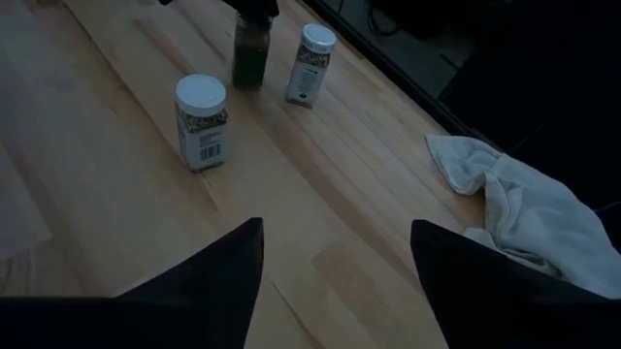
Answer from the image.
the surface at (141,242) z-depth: 12.2 inches
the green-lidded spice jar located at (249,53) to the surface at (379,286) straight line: 12.8 inches
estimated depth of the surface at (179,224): 13.0 inches
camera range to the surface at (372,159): 17.8 inches
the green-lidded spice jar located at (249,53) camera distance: 15.8 inches
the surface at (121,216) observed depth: 12.6 inches
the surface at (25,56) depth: 15.5 inches
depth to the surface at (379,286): 13.8 inches
